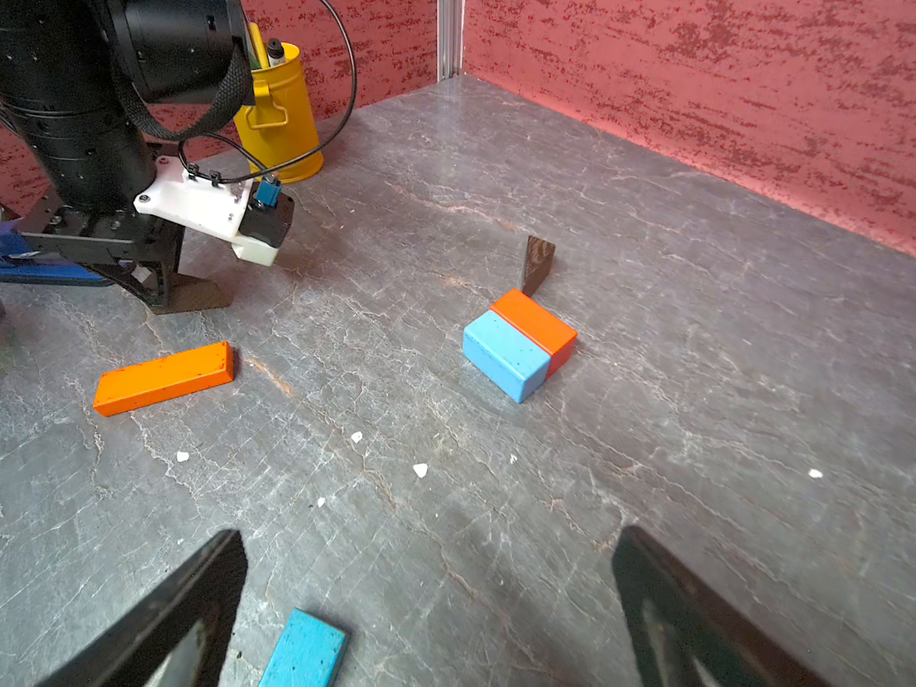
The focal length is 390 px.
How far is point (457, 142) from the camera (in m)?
0.526
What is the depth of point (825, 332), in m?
0.302
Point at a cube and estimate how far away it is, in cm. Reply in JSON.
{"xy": [500, 349], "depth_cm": 26.7}
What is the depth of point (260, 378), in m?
0.295
